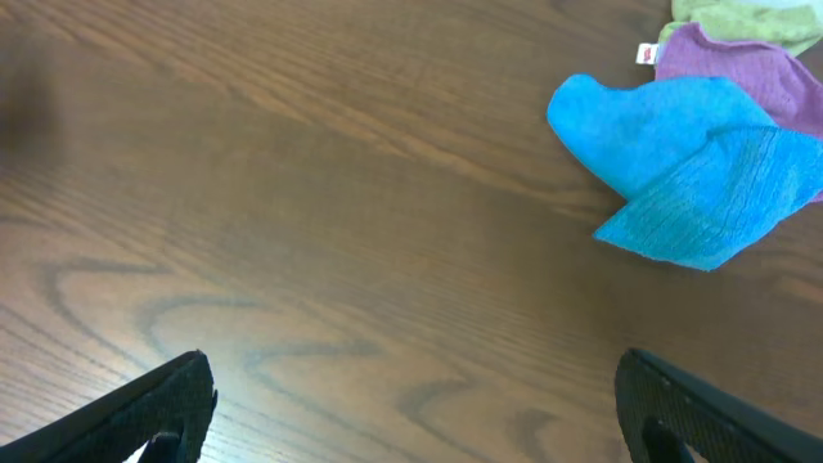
How much distance separates the camera from the blue cloth at 713,171 (cm)? Format: JSON
=> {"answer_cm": 37.6}
Horizontal alignment with the blue cloth at 713,171 requires moving which way, left or right? Format: JSON
=> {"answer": "right"}
